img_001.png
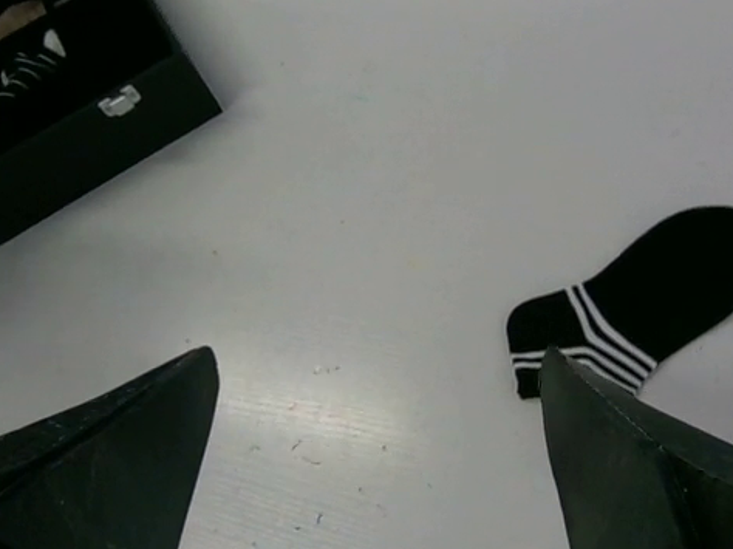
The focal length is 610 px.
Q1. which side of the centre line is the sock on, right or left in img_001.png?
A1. Right

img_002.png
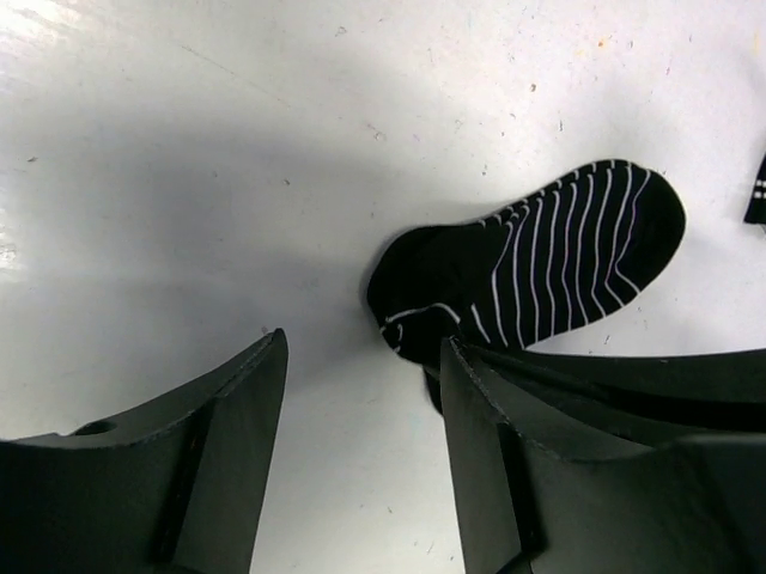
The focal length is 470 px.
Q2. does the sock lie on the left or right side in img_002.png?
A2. Right

